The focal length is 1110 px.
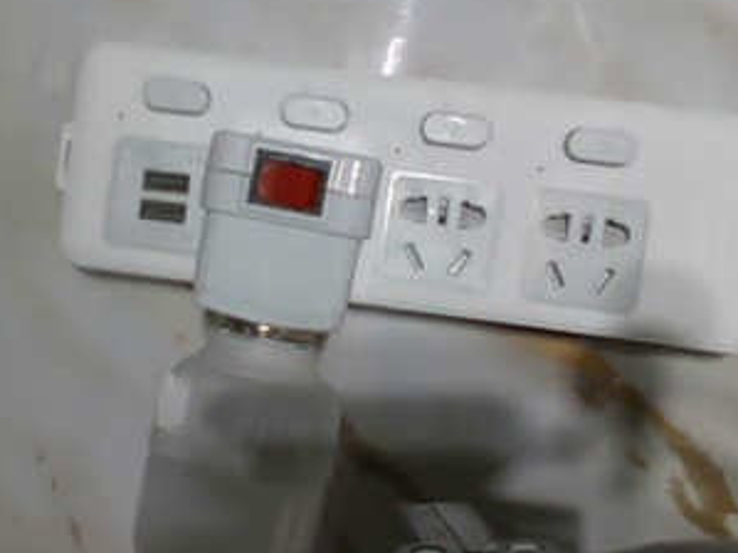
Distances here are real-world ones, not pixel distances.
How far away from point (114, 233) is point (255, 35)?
0.083m

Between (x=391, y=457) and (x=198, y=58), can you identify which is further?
(x=391, y=457)

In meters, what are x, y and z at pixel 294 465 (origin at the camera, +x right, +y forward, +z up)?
(-0.019, 0.283, -0.048)

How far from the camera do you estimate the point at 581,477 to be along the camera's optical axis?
37.0 centimetres

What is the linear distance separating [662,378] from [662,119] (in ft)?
0.282

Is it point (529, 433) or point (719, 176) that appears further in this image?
point (529, 433)

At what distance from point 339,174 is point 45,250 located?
13.6cm

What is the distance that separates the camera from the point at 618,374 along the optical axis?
1.214ft

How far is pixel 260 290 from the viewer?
27.2 centimetres

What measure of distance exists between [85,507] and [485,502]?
13.1 cm

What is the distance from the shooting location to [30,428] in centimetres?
36.2

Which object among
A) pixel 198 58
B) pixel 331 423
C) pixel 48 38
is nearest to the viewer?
pixel 331 423

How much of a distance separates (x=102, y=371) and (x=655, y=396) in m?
0.179

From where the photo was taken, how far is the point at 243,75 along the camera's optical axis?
13.01 inches

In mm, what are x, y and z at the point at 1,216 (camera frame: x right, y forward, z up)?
(-122, 359, 20)

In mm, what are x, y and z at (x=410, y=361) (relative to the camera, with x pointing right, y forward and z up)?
(13, 367, -28)

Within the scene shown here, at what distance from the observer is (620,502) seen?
37.1 centimetres

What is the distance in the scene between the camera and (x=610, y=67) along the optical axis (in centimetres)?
36.7

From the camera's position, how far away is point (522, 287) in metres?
0.336

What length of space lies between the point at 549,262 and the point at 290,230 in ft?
0.319

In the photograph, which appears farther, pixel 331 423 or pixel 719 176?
pixel 719 176

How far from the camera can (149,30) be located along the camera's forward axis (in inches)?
14.18

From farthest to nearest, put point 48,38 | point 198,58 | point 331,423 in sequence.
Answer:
1. point 48,38
2. point 198,58
3. point 331,423
